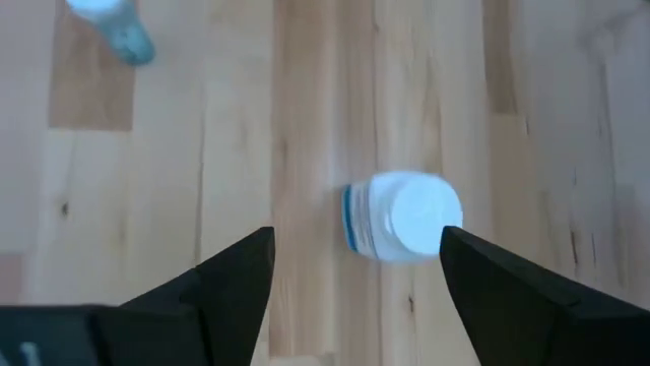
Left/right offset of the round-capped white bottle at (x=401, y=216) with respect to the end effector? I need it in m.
0.02 m right.
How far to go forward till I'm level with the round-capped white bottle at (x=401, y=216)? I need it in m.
About 0.04 m.
